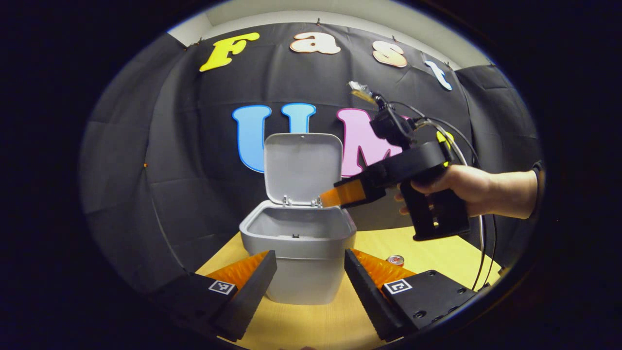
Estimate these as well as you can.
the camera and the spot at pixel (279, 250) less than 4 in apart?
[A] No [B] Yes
[A] No
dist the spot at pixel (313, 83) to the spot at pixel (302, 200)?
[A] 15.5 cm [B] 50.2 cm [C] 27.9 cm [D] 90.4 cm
[B] 50.2 cm
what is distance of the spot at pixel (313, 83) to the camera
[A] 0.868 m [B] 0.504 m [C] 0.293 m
[B] 0.504 m
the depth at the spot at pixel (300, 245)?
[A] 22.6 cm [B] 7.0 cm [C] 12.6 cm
[A] 22.6 cm
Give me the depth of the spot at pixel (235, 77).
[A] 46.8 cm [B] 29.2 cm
[A] 46.8 cm
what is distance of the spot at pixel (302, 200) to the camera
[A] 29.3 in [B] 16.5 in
[B] 16.5 in
